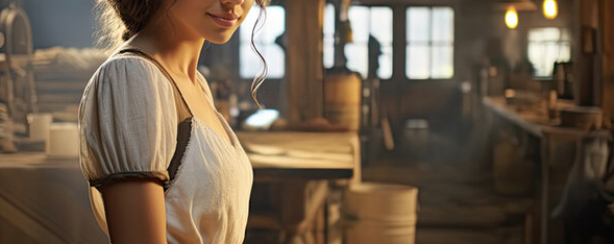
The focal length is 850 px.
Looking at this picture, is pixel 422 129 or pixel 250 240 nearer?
pixel 250 240

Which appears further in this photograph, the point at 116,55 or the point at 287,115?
the point at 287,115

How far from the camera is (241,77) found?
41.1ft

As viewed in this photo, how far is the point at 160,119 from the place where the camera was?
3.97ft

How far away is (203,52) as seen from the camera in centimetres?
1137

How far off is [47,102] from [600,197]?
3.41 m

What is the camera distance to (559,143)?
5732mm

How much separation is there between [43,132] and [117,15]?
329cm

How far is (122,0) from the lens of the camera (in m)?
1.38

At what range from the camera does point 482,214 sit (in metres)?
7.53

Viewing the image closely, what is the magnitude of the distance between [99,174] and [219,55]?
434 inches

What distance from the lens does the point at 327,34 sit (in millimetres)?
13054

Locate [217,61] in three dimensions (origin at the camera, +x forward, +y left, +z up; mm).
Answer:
(12046, 1284, 873)

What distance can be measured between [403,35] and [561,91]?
18.0 ft

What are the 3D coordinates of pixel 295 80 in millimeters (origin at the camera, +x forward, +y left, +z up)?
(5409, 74, 263)

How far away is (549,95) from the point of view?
22.8 ft

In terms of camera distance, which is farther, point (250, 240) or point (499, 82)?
point (499, 82)

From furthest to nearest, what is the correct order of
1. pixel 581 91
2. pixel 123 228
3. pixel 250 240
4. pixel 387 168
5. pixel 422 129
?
pixel 422 129 > pixel 387 168 > pixel 581 91 > pixel 250 240 > pixel 123 228

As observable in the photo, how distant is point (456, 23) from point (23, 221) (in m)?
10.2

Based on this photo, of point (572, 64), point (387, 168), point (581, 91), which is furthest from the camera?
point (387, 168)

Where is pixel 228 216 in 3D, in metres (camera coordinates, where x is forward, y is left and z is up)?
(1.33, 0.12, -0.15)

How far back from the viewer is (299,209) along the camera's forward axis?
4.21 metres

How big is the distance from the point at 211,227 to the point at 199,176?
9 cm
